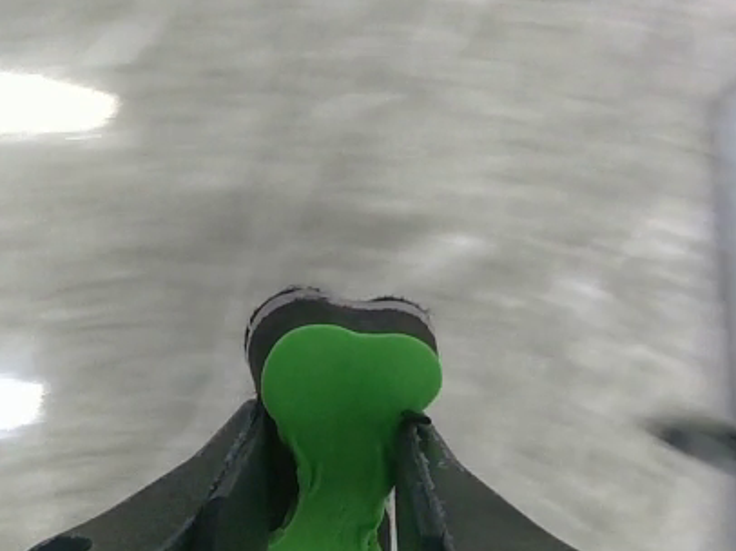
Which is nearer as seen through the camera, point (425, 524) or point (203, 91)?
point (425, 524)

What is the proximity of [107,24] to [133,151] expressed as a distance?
4.5cm

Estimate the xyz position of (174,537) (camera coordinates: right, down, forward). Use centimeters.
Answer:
(-2.1, 2.9, 7.6)

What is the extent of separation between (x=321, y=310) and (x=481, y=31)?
224mm

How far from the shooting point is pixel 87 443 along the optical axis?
0.274 meters

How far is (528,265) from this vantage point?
13.33 inches

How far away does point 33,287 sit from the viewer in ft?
0.855

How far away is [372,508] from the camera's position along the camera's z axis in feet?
0.456

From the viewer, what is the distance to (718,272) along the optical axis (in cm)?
38.4

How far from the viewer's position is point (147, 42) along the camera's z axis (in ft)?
0.872

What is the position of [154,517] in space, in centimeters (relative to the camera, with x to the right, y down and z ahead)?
(-2.6, 2.9, 8.3)

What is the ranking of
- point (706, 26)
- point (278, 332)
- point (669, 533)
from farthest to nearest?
point (669, 533) → point (706, 26) → point (278, 332)

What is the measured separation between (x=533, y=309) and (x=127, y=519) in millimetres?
282

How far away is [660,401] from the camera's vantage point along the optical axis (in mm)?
382

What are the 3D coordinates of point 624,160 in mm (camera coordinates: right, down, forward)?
(125, -56, 351)

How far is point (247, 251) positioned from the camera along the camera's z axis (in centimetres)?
28.8

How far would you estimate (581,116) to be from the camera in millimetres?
339

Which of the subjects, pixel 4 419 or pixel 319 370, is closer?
pixel 319 370

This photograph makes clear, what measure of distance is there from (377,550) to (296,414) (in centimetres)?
4.0

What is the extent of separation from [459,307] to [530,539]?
0.251 meters

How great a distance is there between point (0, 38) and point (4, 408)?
5.19 inches

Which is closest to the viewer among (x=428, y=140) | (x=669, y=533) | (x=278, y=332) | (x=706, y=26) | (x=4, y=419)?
(x=278, y=332)

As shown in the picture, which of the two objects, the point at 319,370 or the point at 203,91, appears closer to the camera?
the point at 319,370
